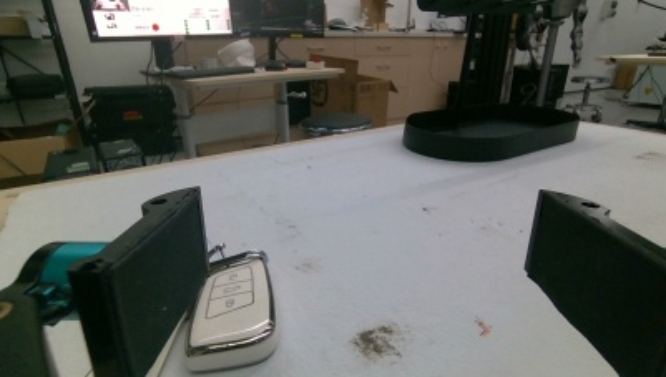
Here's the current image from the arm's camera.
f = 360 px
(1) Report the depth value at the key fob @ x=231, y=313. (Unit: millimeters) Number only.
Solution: 175
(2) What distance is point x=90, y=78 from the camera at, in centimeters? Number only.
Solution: 252.3
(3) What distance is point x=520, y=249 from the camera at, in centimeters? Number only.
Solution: 25.2
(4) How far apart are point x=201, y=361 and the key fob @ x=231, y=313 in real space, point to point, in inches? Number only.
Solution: 1.0
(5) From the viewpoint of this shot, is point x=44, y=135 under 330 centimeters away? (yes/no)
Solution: yes
